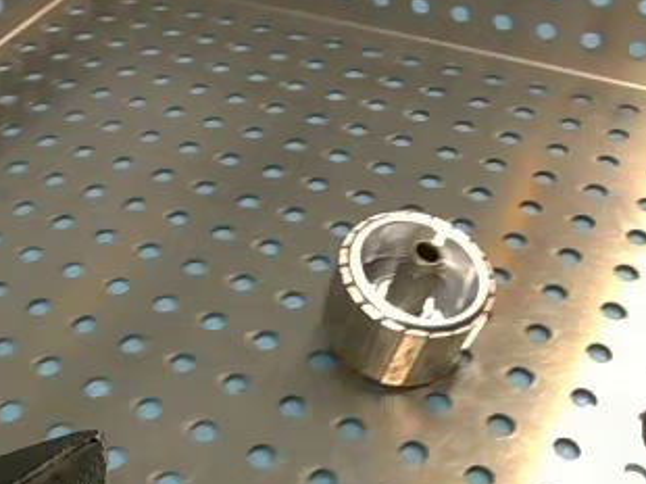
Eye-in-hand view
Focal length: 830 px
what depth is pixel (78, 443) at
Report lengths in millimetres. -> 95
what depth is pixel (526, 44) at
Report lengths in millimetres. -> 313
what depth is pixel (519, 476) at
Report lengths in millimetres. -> 188
